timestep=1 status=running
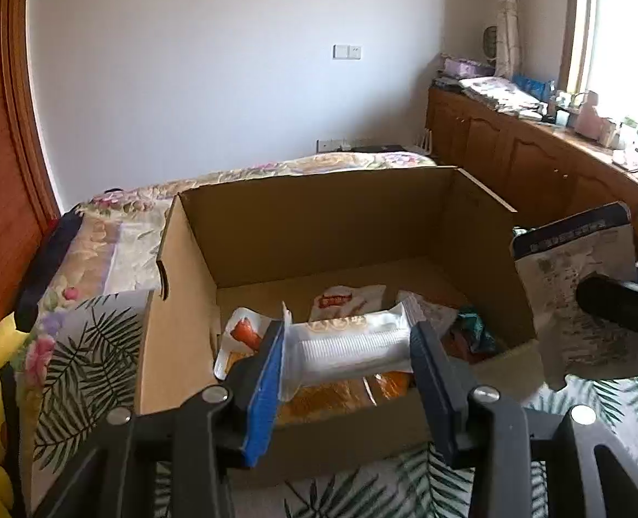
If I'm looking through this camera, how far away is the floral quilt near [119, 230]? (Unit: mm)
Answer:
Roughly 891 millimeters.
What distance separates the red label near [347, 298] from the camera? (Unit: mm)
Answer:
Roughly 334 millimeters.
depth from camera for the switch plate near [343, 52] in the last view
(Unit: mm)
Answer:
Roughly 1695 millimeters.
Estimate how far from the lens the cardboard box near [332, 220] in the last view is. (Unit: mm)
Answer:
Roughly 352 millimeters.
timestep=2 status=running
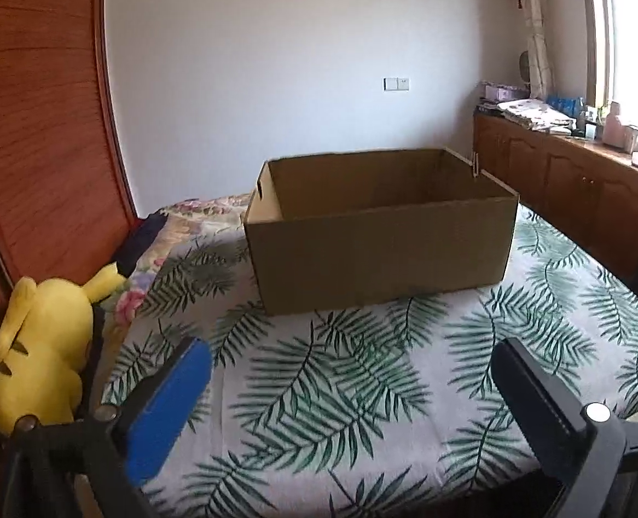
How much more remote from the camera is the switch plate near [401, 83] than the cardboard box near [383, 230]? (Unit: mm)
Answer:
Roughly 1614 millimeters.
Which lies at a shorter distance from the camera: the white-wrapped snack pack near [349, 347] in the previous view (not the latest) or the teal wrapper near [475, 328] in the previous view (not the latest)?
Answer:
The white-wrapped snack pack.
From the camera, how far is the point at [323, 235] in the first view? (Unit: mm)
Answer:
Roughly 360 millimeters.
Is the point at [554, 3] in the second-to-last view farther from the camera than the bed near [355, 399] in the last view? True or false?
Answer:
True.
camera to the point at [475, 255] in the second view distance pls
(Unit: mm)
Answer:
Roughly 363 millimeters.
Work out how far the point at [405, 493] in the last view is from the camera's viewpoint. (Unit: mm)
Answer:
Roughly 196 millimeters.
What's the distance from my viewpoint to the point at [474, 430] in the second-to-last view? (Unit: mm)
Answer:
Roughly 67 millimeters.
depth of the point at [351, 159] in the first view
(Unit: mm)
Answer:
Roughly 1304 millimeters.
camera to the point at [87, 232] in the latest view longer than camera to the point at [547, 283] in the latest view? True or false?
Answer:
True.
